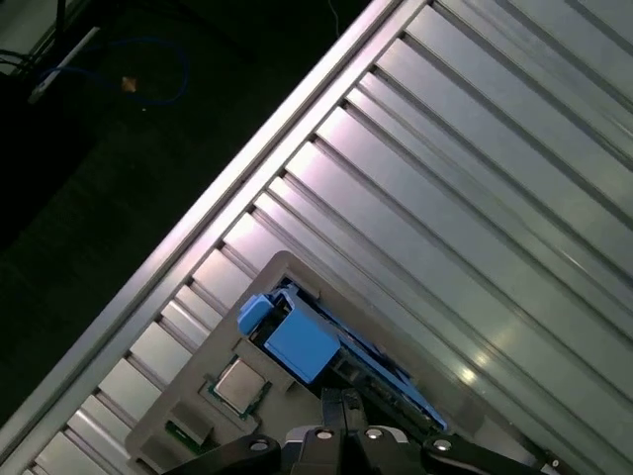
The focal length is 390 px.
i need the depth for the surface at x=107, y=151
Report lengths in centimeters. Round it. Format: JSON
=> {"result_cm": 111}
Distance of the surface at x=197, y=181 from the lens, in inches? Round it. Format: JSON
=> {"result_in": 43}
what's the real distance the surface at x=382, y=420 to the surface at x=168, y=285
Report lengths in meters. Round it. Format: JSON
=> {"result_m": 0.22}
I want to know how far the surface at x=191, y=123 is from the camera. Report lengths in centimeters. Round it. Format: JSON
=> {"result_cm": 111}
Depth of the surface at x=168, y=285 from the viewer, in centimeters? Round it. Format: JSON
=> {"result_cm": 32}
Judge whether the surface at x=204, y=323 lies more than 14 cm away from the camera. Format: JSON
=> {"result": true}
